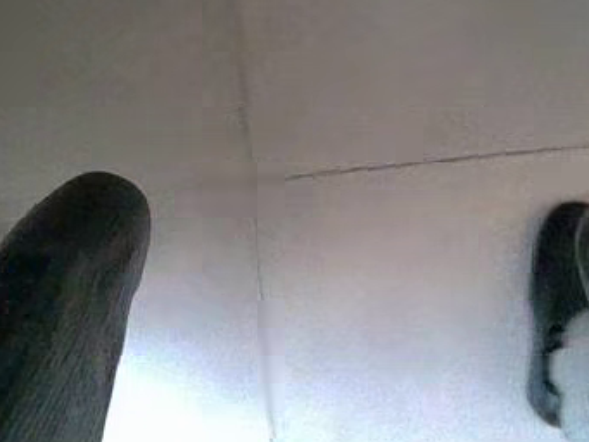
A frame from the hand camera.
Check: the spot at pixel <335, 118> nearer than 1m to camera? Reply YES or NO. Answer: YES.
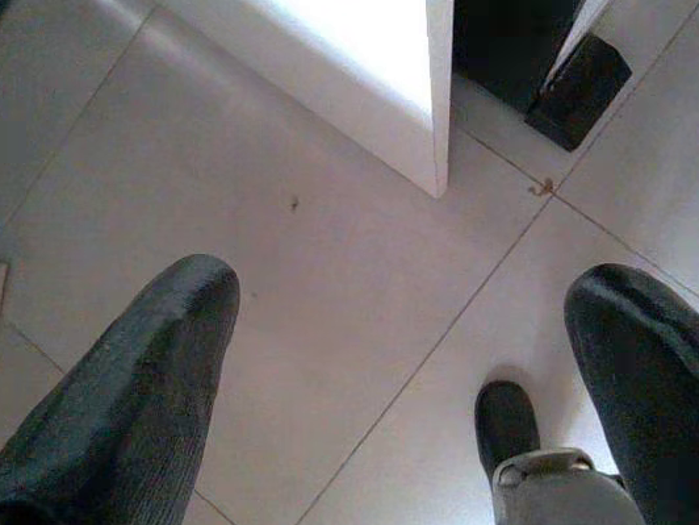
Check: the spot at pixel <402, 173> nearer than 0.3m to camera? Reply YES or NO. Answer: NO.
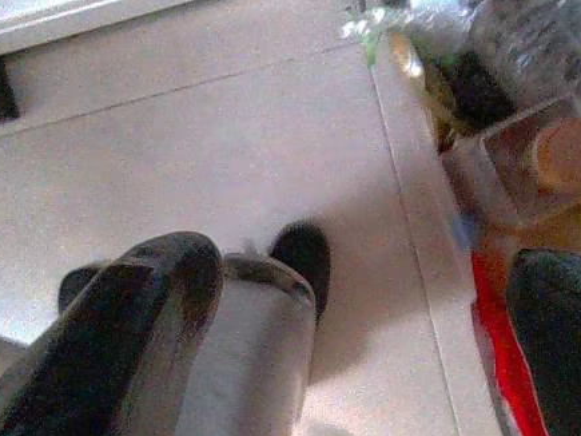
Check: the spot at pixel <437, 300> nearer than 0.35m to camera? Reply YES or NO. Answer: NO.
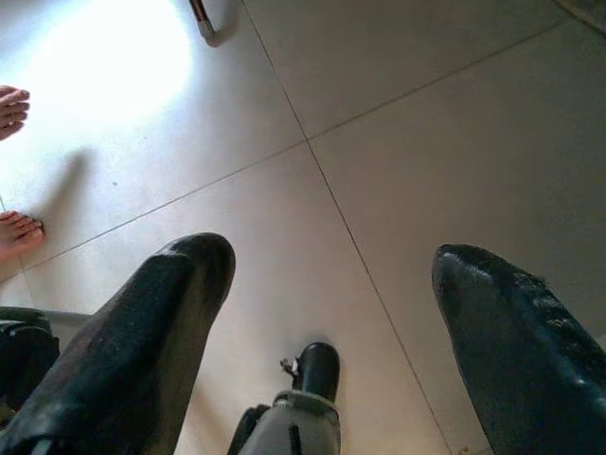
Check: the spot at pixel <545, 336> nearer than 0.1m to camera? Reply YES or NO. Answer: YES.
